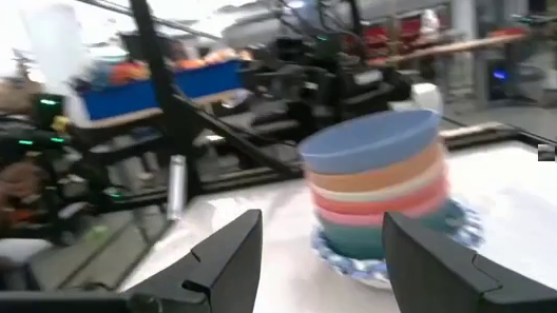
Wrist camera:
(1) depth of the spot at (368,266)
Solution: 33.3 centimeters
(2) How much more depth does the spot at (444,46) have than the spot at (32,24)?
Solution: 142.0 centimeters
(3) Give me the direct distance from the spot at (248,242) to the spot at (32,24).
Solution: 361.8 centimeters
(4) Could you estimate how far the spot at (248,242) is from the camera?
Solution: 8.2 centimeters
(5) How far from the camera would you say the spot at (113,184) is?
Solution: 89.3 centimeters
